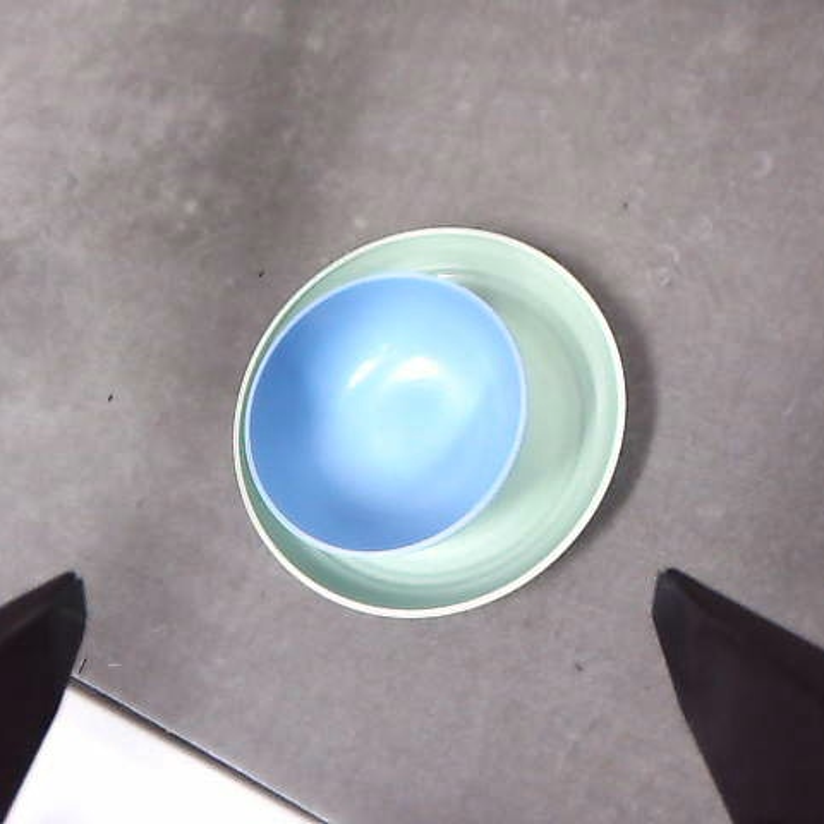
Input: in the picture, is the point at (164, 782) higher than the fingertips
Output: Nope.
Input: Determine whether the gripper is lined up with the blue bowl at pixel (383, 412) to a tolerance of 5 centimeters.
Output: nope
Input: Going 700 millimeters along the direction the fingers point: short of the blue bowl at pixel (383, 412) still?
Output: nope
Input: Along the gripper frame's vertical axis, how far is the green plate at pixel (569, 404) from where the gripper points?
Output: Shift 63 millimeters down.
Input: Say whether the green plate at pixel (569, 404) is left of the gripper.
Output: nope
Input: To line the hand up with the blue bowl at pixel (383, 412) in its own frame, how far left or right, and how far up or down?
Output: The gripper should go 7 millimeters right and 79 millimeters down.
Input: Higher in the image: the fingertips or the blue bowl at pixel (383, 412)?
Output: In the image, the blue bowl at pixel (383, 412) appears higher than the fingertips.
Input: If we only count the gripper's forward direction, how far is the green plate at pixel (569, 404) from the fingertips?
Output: 251 millimeters in the pointing direction.
